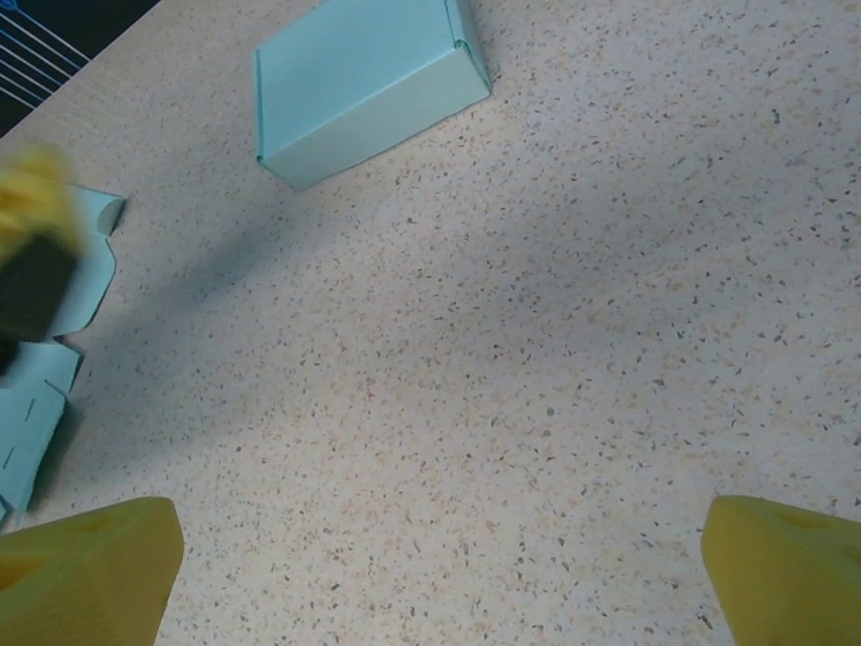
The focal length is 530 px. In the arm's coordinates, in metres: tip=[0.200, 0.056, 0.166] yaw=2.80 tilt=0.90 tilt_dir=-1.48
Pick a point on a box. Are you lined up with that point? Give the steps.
Box: pixel (363, 73)
Spot straight below the gripper: (610, 513)
Offset right in the picture ≈ -0.106 m
Offset up in the picture ≈ 0.249 m
Picture right, in the arm's axes = (cos(yaw), sin(yaw)) = (cos(2.80), sin(2.80)) = (-0.942, 0.335)
Picture up, in the arm's axes = (-sin(yaw), cos(yaw)) = (-0.335, -0.942)
Move = offset right × picture right + offset up × picture up = -0.106 × (-0.942, 0.335) + 0.249 × (-0.335, -0.942) = (0.016, -0.270) m
Goal = tip + move = (0.200, 0.056) + (0.016, -0.270) = (0.216, -0.214) m
Distance to move = √(0.016² + (-0.270)²) = 0.270 m
Lined up (within 0.02 m)? 0.270 ≥ 0.02, so no
